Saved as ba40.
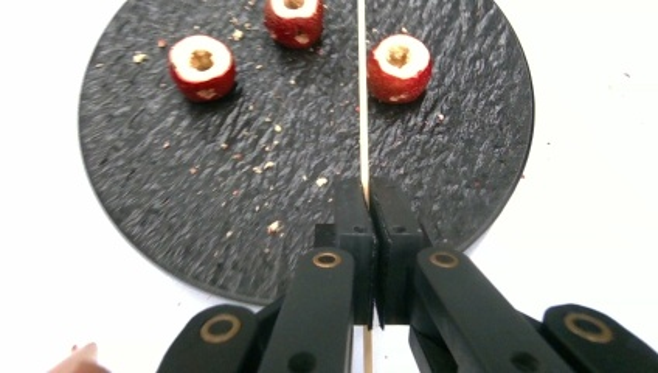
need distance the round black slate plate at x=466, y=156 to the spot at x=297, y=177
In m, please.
The round black slate plate at x=466, y=156 and the spot at x=297, y=177 are 0.076 m apart.

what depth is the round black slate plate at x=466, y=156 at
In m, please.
The distance from the camera to the round black slate plate at x=466, y=156 is 0.149 m.

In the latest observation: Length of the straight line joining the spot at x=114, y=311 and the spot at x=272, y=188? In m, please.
distance from the spot at x=114, y=311 to the spot at x=272, y=188 is roughly 0.085 m

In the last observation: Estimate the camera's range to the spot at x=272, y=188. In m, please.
The camera is separated from the spot at x=272, y=188 by 0.149 m.

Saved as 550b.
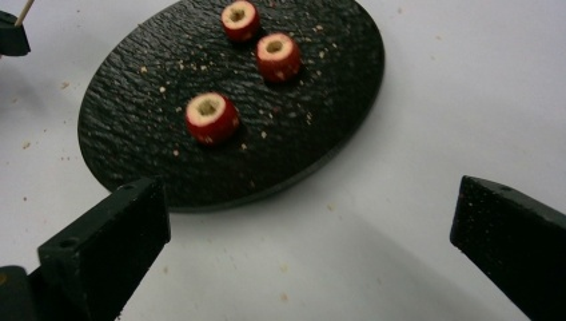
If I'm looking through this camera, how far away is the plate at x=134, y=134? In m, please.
The plate at x=134, y=134 has a depth from the camera of 0.192 m.

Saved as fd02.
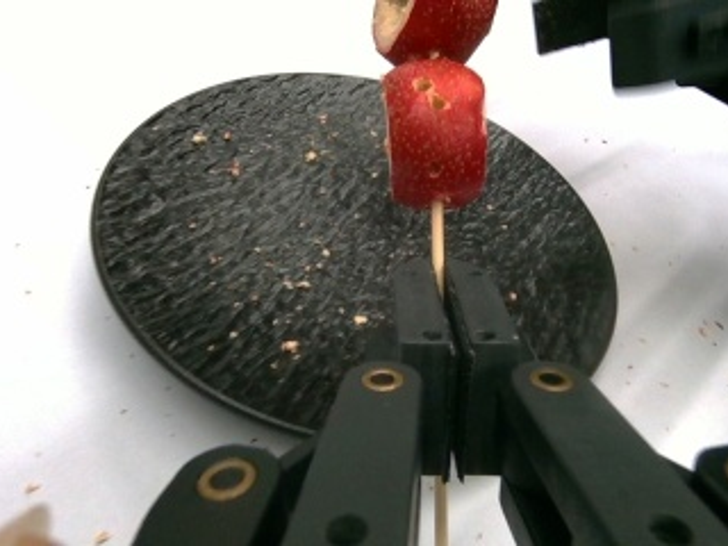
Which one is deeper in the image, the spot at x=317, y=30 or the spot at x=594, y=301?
Of the spot at x=594, y=301 and the spot at x=317, y=30, the camera is farther from the spot at x=317, y=30.

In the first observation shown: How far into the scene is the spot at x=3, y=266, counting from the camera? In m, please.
Along the camera's viewing axis, the spot at x=3, y=266 is 0.149 m out.

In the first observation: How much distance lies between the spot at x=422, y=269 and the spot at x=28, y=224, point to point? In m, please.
Taking depth into account, the spot at x=422, y=269 and the spot at x=28, y=224 are 0.182 m apart.

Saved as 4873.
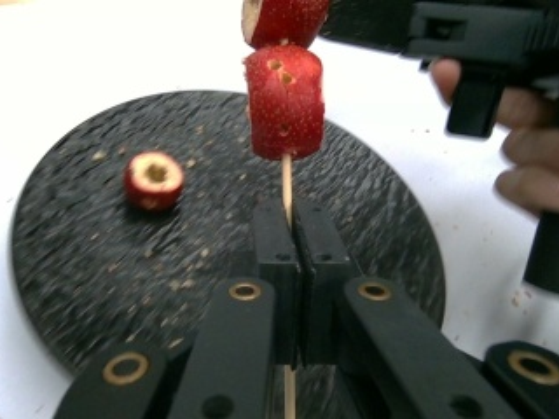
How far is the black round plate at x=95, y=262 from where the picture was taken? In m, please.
The black round plate at x=95, y=262 lies at roughly 0.158 m from the camera.

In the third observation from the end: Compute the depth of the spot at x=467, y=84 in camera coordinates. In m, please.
The depth at the spot at x=467, y=84 is 0.178 m.

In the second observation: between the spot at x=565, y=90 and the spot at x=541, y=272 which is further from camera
Between the spot at x=565, y=90 and the spot at x=541, y=272, the more distant from the lens is the spot at x=565, y=90.

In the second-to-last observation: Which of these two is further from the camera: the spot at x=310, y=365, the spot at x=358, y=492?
When the spot at x=310, y=365 and the spot at x=358, y=492 are compared by camera distance, the farther is the spot at x=310, y=365.

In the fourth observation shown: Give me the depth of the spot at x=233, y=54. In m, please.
Seen from the camera, the spot at x=233, y=54 lies at a depth of 0.337 m.

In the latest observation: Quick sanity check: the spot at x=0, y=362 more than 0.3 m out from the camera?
nope

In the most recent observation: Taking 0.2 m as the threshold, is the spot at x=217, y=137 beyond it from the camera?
yep

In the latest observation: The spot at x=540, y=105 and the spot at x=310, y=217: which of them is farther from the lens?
Between the spot at x=540, y=105 and the spot at x=310, y=217, the one lying at greater depth is the spot at x=540, y=105.

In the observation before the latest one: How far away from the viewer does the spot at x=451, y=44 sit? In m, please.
Measured from the camera, the spot at x=451, y=44 is 0.098 m away.

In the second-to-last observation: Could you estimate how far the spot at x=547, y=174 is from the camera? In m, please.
In camera coordinates, the spot at x=547, y=174 has a depth of 0.247 m.

